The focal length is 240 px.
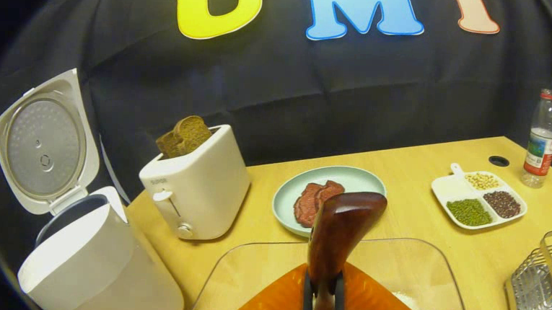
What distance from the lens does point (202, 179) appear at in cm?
35.3

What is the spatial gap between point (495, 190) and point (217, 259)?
0.501 m

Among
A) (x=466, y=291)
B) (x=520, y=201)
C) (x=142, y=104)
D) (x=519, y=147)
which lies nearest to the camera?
(x=466, y=291)

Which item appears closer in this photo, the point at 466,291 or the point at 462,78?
the point at 466,291

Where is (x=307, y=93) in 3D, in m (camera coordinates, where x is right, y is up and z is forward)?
(0.084, 0.197, 0.633)

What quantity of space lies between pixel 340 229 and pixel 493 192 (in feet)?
1.286

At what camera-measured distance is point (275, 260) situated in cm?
30.8

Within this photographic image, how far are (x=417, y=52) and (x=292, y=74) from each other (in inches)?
14.61

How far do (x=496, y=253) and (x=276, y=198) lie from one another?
38.4 centimetres

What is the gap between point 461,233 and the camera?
0.785 feet

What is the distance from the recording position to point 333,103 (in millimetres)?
630

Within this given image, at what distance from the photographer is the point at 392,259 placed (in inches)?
9.79

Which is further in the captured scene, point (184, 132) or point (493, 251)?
point (184, 132)

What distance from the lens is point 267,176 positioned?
0.581 meters

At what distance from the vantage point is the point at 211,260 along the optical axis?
1.099 ft

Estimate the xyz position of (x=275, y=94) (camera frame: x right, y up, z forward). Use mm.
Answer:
(-7, 195, 651)

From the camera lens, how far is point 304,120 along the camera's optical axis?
66.6cm
